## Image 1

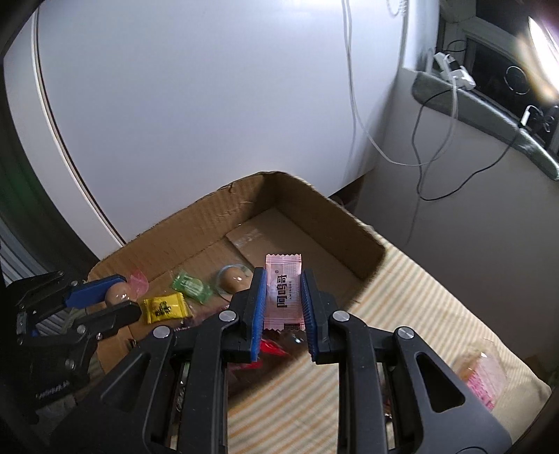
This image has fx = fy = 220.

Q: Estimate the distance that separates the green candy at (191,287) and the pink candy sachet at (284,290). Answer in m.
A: 0.132 meters.
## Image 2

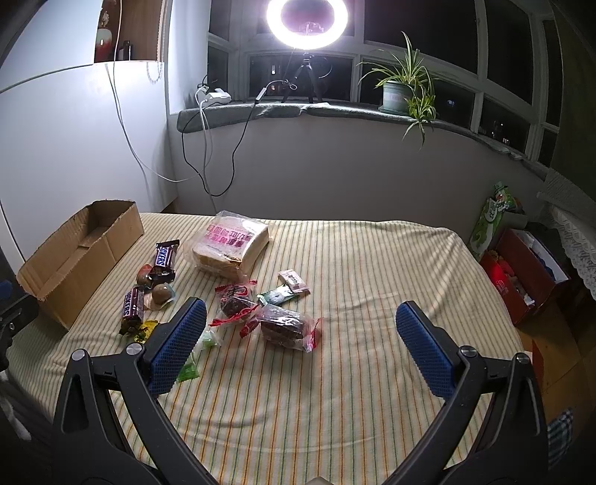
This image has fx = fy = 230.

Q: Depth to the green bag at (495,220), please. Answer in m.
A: 0.599 meters.
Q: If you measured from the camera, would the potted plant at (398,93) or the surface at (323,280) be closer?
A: The surface at (323,280).
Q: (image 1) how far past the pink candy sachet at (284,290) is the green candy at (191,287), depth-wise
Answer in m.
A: 0.086 meters.
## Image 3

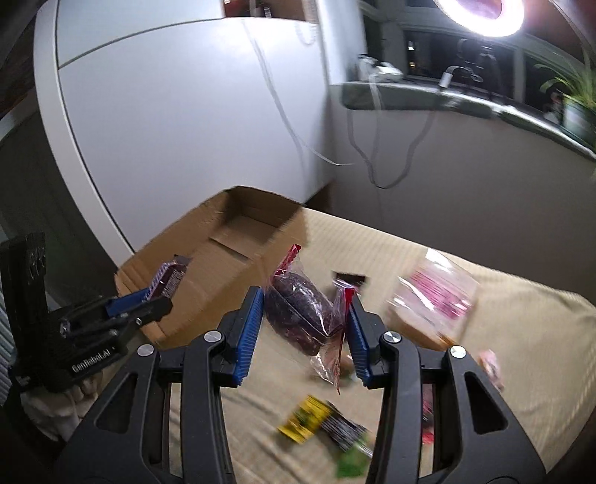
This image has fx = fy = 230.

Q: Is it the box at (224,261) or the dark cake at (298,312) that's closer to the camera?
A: The dark cake.
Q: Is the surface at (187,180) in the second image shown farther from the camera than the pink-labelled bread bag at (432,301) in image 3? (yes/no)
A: Yes.
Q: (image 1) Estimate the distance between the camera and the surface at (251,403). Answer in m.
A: 0.136 meters.
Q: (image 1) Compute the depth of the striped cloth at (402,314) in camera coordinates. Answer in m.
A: 0.188 meters.
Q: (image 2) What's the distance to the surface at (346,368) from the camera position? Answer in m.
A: 0.192 meters.
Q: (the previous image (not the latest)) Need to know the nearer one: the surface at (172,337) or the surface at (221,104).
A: The surface at (172,337).
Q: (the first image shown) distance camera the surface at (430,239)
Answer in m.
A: 0.509 meters.
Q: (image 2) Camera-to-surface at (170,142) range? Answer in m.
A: 0.664 meters.
